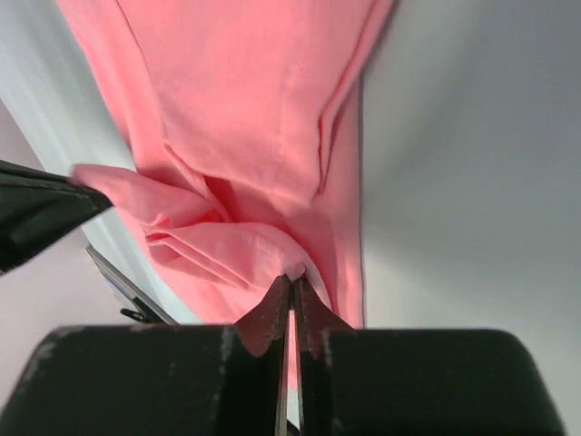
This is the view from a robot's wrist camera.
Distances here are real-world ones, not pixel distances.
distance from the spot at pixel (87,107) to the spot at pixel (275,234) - 250 mm
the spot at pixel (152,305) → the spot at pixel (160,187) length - 494 mm
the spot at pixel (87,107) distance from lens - 310 mm
